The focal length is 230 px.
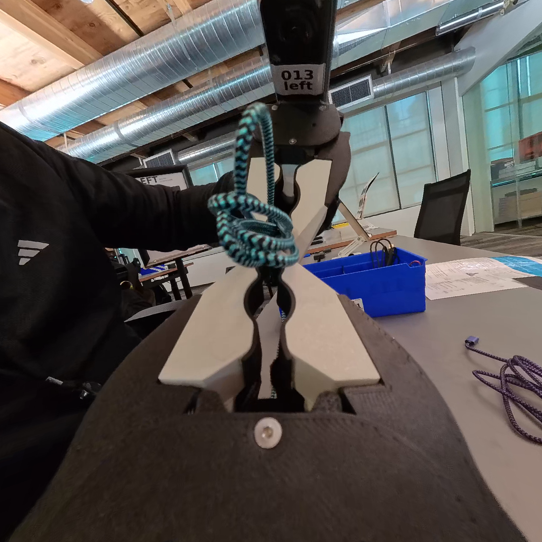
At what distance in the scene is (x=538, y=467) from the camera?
0.556 ft

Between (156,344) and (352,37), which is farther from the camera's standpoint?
(352,37)

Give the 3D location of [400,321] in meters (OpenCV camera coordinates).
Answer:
(0.238, 0.095, 0.427)

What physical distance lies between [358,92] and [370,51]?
1.026 m

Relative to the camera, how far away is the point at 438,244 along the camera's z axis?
1.056 meters

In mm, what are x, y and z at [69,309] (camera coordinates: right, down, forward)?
(-250, 48, 287)

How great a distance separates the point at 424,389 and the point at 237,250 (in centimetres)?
6.6

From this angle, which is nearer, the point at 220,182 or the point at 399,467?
the point at 399,467

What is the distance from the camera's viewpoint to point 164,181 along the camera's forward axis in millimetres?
805

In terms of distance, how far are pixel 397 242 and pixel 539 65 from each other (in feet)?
16.760

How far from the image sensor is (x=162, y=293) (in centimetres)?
321.5

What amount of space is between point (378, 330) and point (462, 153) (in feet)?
17.982

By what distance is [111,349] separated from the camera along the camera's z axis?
1.052 feet

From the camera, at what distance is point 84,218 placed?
0.330 m

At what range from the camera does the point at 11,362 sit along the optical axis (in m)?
0.226

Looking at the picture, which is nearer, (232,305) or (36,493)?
(232,305)

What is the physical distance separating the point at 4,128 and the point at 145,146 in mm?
5267

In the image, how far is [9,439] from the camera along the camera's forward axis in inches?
8.18

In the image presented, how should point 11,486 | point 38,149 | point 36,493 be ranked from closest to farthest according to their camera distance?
point 11,486 < point 36,493 < point 38,149

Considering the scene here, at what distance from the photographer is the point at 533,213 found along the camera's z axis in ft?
12.302

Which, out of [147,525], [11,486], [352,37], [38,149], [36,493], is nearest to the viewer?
[147,525]

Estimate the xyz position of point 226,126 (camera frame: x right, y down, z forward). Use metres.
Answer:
(-0.889, -2.874, 4.651)

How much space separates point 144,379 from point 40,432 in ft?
0.918
